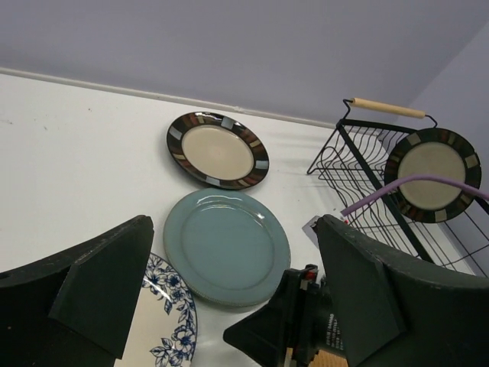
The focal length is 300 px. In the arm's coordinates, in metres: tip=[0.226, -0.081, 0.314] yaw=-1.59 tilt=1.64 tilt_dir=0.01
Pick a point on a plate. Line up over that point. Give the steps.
Plate: pixel (226, 244)
Going straight down, the gripper lands at: (151, 362)
Error right in the picture ≈ 0.085 m
Error up in the picture ≈ 0.183 m
Picture right, in the arm's axes = (cos(yaw), sin(yaw)) = (cos(-1.59), sin(-1.59)) = (-0.019, -1.000)
Picture up, in the arm's axes = (-sin(yaw), cos(yaw)) = (1.000, -0.019)
Move = error right * picture right + error up * picture up = 0.085 * (-0.019, -1.000) + 0.183 * (1.000, -0.019) = (0.181, -0.088) m
Target = tip + move = (0.226, -0.081) + (0.181, -0.088) = (0.407, -0.169) m
Distance to move = sqrt(0.181^2 + (-0.088)^2) = 0.201 m
Lined up before the move (within 0.02 m)? 0.201 >= 0.02, so no
